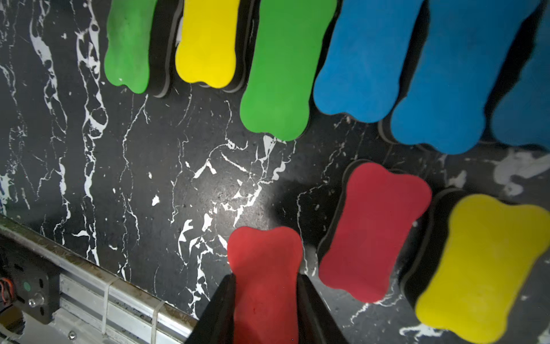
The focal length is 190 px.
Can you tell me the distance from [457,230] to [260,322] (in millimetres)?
102

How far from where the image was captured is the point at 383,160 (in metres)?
0.115

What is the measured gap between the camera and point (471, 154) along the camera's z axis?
0.104 metres

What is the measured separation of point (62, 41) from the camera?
6.39 inches

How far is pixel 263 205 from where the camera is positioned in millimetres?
138

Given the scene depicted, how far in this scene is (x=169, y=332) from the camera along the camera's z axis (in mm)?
178

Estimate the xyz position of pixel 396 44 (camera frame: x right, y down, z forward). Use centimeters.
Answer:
(6.0, -5.6, 8.9)

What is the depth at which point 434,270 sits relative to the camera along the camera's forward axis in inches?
3.89

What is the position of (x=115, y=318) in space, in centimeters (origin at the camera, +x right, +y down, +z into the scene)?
(-15.5, 13.8, 19.6)

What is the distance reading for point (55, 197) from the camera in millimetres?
196

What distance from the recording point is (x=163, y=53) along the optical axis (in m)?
0.129

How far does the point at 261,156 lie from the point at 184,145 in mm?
62

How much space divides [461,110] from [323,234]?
9.3 centimetres

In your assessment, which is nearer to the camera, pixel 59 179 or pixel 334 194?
pixel 334 194

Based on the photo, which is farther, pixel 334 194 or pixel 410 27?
pixel 334 194

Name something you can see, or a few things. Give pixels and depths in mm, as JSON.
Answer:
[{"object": "yellow eraser", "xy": [482, 268], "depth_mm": 92}, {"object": "red eraser", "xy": [265, 252], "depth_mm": 89}]

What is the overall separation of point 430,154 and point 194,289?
0.195 m

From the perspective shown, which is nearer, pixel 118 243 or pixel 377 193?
pixel 377 193
